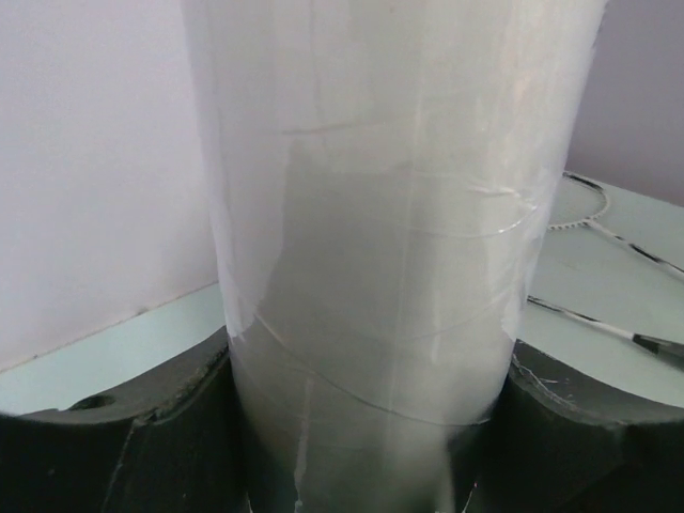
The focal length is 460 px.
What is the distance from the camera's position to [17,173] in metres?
0.552

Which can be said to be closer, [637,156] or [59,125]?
[59,125]

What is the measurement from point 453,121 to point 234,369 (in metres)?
0.068

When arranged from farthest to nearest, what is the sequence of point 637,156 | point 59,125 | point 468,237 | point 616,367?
1. point 637,156
2. point 59,125
3. point 616,367
4. point 468,237

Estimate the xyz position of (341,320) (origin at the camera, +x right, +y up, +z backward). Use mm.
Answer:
(0, -9, -65)

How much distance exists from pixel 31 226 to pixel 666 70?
36.20 inches

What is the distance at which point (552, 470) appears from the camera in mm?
66

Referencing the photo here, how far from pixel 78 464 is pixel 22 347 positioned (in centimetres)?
70.1

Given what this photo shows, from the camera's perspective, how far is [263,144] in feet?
0.189

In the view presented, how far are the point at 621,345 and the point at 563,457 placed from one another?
0.486 metres

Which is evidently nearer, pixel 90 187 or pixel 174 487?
pixel 174 487

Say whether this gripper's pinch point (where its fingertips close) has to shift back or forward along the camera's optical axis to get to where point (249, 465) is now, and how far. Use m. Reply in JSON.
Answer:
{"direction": "back", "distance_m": 0.047}

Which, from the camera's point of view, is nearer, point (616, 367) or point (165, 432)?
point (165, 432)

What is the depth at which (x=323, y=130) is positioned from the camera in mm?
53

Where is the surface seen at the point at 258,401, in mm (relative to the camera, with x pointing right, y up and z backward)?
(-15, -26, -84)

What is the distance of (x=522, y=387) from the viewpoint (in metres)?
0.080

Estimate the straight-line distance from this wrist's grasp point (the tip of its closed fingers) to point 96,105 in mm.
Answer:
546

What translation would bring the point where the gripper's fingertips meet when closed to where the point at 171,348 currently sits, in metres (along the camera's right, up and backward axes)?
(-0.222, -0.099, -0.446)

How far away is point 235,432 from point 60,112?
22.68 inches

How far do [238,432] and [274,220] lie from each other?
6.0 cm

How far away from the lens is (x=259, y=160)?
5.9 cm

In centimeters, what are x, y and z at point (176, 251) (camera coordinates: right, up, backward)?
(-23.6, 0.7, -68.0)

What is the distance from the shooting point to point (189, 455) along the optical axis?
2.98 inches

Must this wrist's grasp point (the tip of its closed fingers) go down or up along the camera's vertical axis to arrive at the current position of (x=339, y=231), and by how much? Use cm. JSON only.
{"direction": "up", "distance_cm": 2.1}

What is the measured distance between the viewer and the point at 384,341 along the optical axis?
6.6 cm

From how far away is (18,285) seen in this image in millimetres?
598

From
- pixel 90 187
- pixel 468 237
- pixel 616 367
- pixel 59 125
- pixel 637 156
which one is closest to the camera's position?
pixel 468 237
